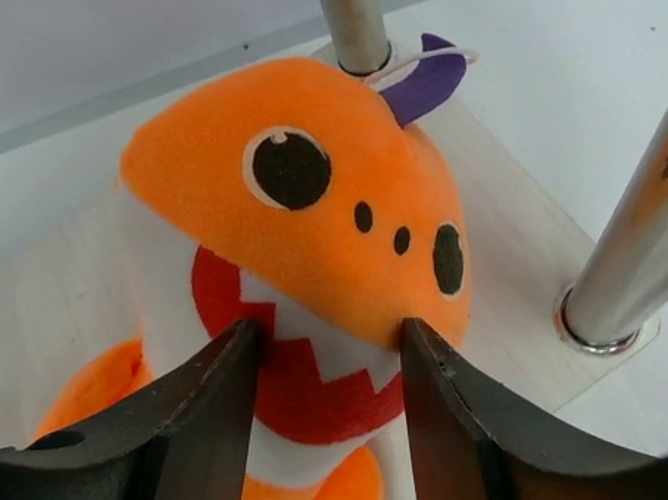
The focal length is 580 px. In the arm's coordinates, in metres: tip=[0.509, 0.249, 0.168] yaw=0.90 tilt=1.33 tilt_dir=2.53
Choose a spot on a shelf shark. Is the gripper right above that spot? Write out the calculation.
Shelf shark: at (314, 218)
Spot straight below the gripper: (328, 330)
Gap right in the image: about 0.002 m
Gap up in the image: about 0.020 m
Image right, in the arm's axes = (cos(yaw), sin(yaw)) = (cos(0.90), sin(0.90)) = (0.622, 0.783)
Image up, in the arm's axes = (-sin(yaw), cos(yaw)) = (-0.783, 0.622)
Move = gap right * image right + gap up * image up = 0.002 * (0.622, 0.783) + 0.020 * (-0.783, 0.622) = (-0.014, 0.014) m
Target = tip + move = (0.509, 0.249) + (-0.014, 0.014) = (0.495, 0.263) m
Distance to move = sqrt((-0.014)^2 + 0.014^2) = 0.01980 m
Lined up (within 0.02 m)? 0.01980 < 0.02, so yes
